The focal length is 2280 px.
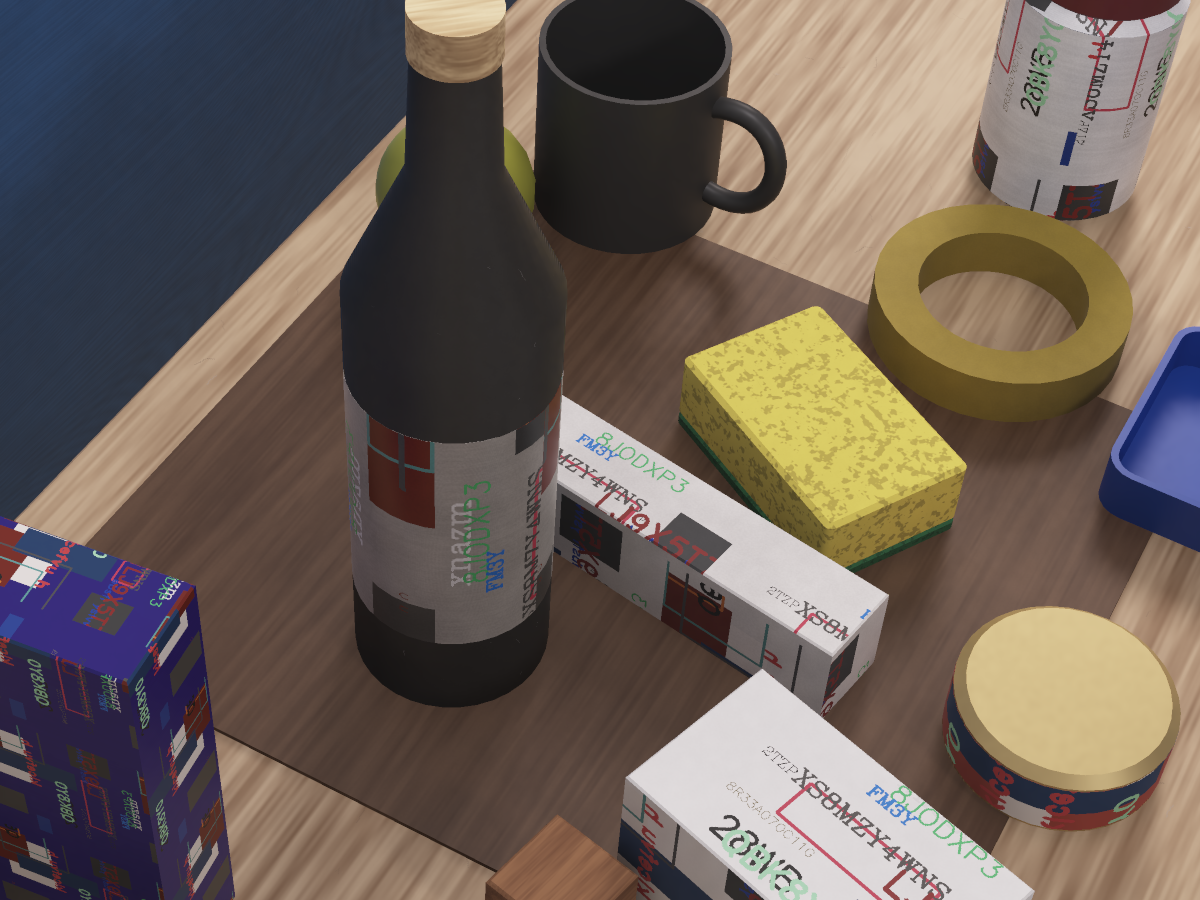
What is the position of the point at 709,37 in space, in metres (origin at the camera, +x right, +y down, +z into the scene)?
(0.050, -0.188, 1.036)

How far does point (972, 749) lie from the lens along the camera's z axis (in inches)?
33.15

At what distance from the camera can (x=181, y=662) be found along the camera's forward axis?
0.692 meters

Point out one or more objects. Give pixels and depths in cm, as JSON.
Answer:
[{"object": "bottle", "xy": [453, 386], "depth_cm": 74.2}, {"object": "sponge", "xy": [820, 440], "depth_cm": 92.3}]

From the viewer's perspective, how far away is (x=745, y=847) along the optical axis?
754 mm

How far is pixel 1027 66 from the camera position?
1.026m

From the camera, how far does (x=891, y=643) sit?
905mm

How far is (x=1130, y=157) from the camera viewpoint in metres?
1.058

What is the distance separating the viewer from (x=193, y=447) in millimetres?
955

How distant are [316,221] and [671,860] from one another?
40.3 cm

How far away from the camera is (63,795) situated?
720 mm

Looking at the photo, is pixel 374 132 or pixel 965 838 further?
pixel 374 132

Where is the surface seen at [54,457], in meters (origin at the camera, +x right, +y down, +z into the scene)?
(-0.347, 0.005, 1.451)

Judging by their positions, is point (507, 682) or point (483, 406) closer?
point (483, 406)

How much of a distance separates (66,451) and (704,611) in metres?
0.698

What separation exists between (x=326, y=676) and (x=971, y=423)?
30.4cm

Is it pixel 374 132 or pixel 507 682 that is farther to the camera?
pixel 374 132

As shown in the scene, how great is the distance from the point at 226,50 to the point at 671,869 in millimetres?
817
